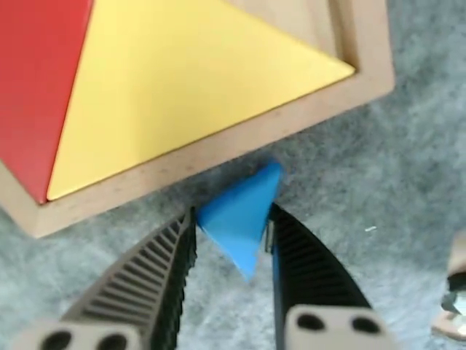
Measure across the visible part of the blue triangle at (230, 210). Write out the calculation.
Actual size ≈ 2.2 cm
Opposite edges: (206, 204), (266, 221)
Apparent size = √((266 − 206)² + (221 − 204)²) = 62 px
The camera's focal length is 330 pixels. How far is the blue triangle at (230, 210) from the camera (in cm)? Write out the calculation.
Distance = focal length × actual size ÷ apparent size = 330 × 2.2 ÷ 62 = 11.7 cm
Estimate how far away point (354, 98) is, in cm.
10.6
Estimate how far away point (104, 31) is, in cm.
8.5
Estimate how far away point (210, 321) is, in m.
0.153
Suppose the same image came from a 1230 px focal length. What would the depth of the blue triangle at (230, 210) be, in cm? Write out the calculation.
Distance = focal length × actual size ÷ apparent size = 1230 × 2.2 ÷ 62 = 43.6 cm
